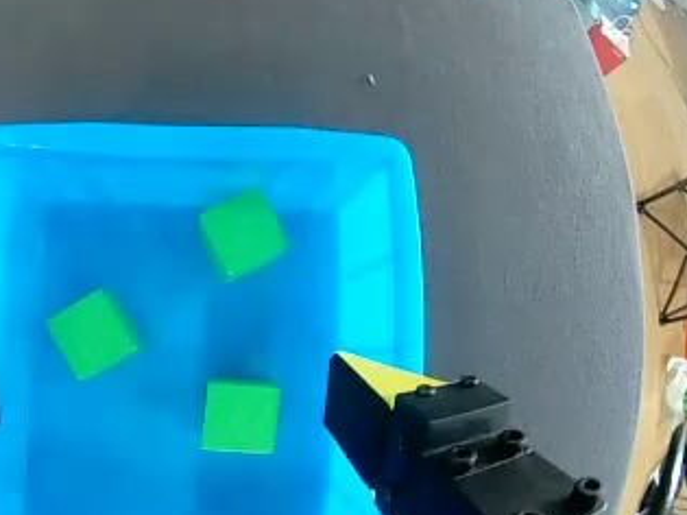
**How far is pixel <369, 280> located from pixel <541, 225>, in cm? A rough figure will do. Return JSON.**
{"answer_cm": 15}

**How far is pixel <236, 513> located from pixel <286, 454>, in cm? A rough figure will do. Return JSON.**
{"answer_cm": 4}

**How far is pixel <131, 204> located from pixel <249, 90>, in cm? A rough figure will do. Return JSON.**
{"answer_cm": 9}

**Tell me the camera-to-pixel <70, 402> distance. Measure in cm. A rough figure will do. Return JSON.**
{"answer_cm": 18}

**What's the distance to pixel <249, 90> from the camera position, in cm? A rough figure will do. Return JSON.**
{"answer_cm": 24}

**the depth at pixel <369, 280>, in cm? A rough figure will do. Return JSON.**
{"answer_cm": 19}

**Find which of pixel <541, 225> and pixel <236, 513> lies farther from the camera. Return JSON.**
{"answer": "pixel <541, 225>"}

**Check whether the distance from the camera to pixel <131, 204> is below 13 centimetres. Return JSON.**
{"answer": false}

